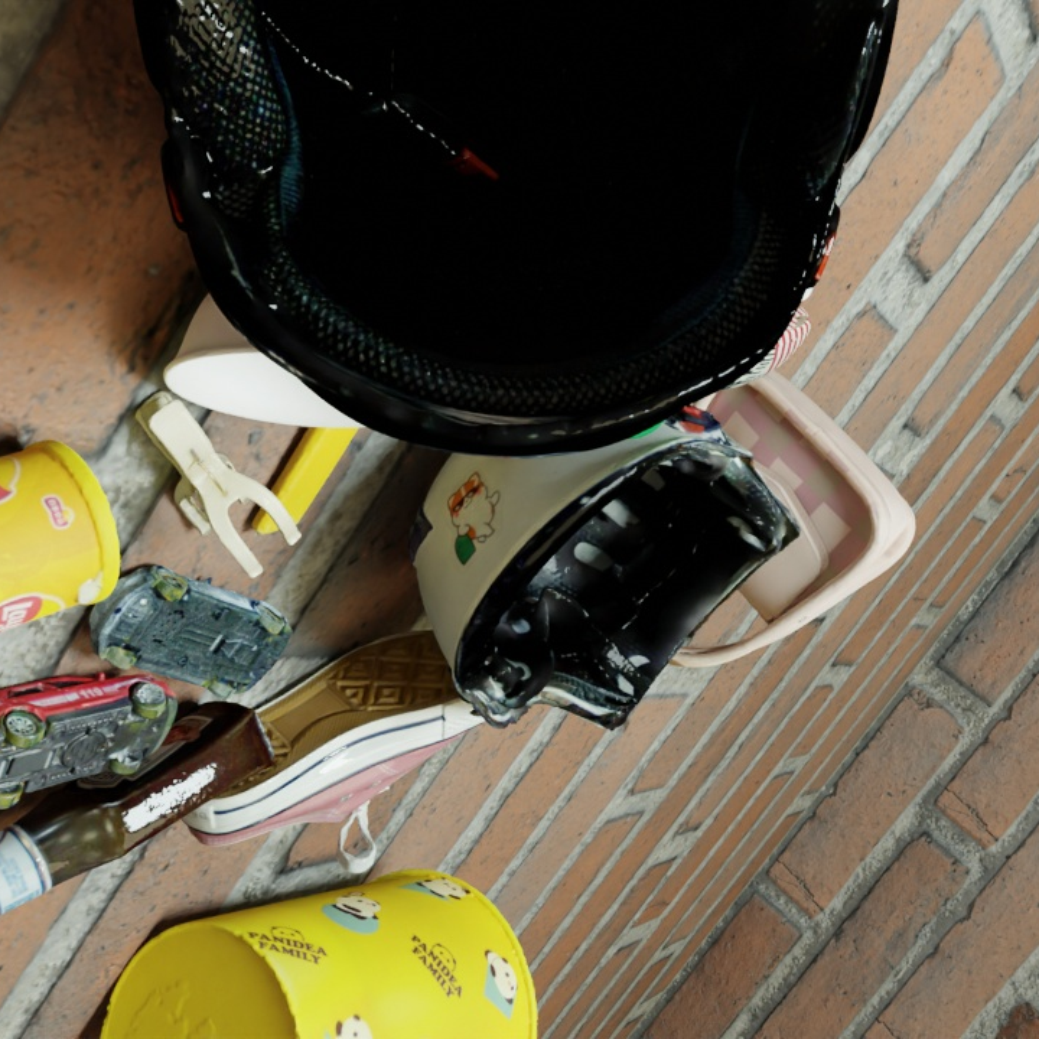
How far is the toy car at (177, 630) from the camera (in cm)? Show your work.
Edges: (97, 603), (275, 662)
True span: about 9.9 cm
Span in pixels = sqrt((275 - 97)^2 + (662 - 603)^2) = 188 px
Focal length: about 1320 px
Distance from the camera = focal length * true span / span in pixels = 1320 * 9.9 / 188 = 69.5 cm
